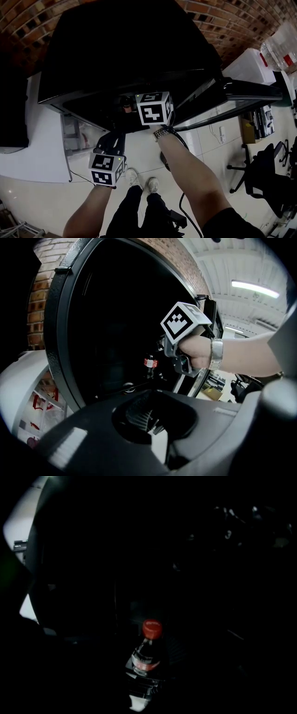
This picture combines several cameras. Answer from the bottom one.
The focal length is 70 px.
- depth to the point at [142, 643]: 91 mm
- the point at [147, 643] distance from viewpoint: 88 mm
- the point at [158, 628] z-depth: 92 mm
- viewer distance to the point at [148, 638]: 88 mm
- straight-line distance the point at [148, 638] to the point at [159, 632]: 17 mm
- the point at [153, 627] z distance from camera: 92 mm
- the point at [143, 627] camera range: 94 mm
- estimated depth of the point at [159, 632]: 89 mm
